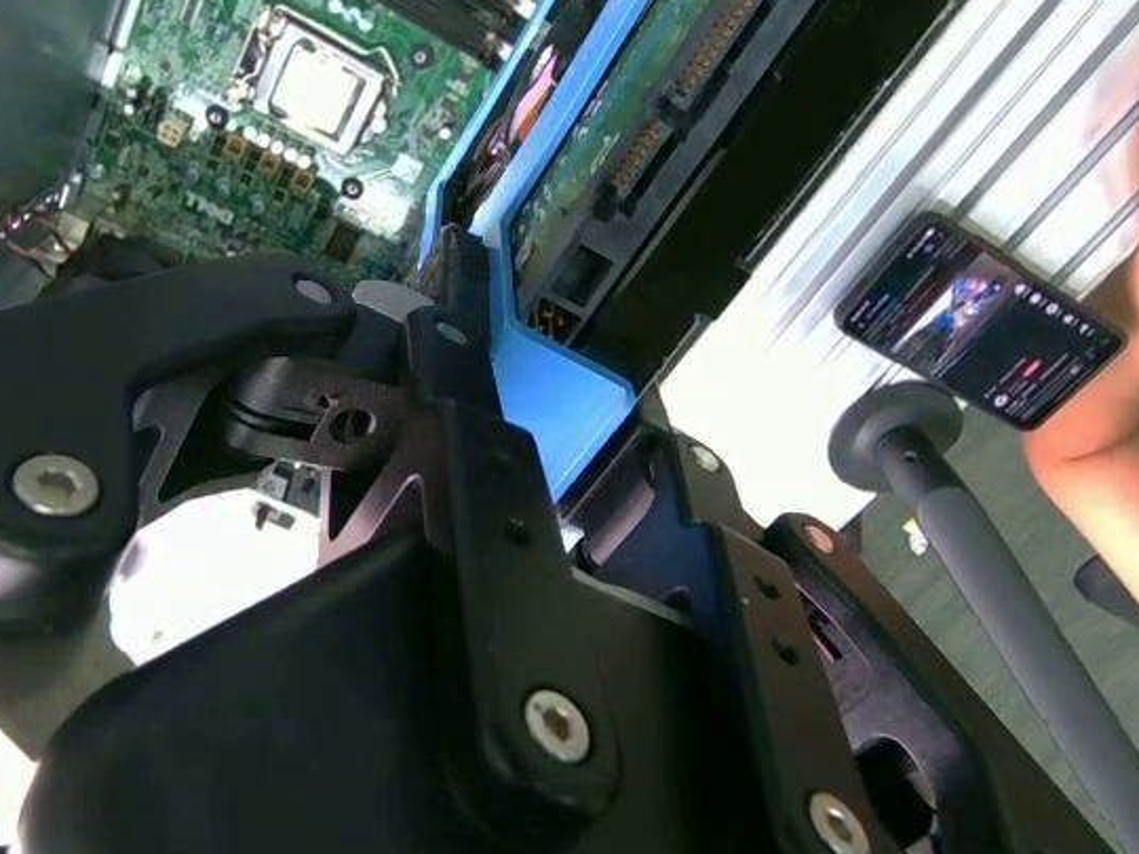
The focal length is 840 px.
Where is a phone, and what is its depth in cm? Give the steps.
Pixel: (946, 306)
Edges: (944, 387), (1017, 264)
Apparent size = √((1017 - 944)² + (387 - 264)²) = 143 px
True size ≈ 8.1 cm
Depth = focal length · true size / apparent size = 840 · 8.1 / 143 = 47.6 cm
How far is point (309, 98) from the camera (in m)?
0.399
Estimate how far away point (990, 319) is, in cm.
47.1
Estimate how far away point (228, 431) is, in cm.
10.1
